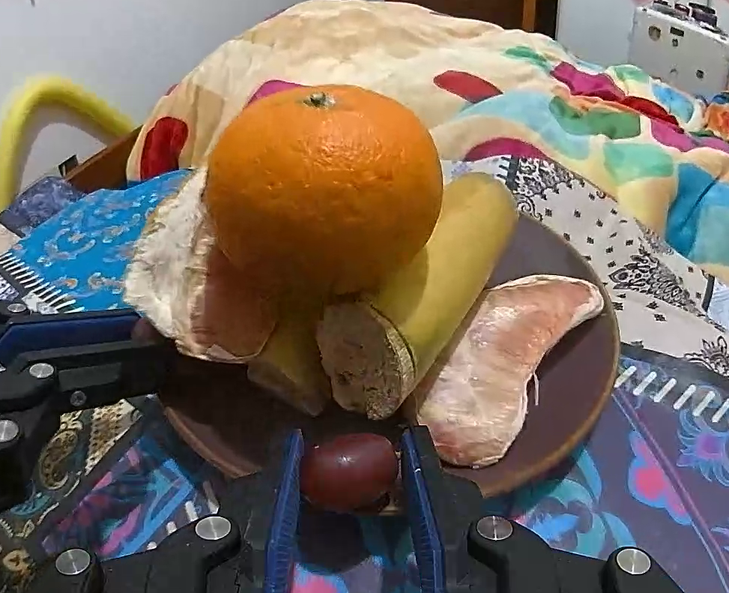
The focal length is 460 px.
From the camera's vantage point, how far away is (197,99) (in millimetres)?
604

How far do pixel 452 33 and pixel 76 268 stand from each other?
747 mm

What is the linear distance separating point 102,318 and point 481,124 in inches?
13.79

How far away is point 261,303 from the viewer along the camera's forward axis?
5.40 inches

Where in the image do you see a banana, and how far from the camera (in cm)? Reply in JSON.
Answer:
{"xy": [455, 275], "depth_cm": 14.0}

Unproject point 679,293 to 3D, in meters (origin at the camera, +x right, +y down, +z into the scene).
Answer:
(0.189, -0.005, 0.232)

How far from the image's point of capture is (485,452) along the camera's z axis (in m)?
0.128

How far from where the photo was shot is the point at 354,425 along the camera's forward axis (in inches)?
5.64

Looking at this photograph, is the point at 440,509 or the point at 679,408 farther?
the point at 679,408

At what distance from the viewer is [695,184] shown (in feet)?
1.206

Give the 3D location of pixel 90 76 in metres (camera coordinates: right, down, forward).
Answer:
(-0.780, -0.656, 1.062)

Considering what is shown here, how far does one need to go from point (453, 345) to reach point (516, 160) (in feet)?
0.813

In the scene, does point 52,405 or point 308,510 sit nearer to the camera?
point 52,405

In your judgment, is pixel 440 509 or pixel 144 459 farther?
pixel 144 459

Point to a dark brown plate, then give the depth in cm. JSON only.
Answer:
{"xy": [575, 357], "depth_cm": 15.9}

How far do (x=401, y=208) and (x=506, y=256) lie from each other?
130mm

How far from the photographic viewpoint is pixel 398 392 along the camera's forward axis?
0.118 m

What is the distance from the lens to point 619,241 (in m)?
0.300

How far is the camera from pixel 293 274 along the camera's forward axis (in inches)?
4.32
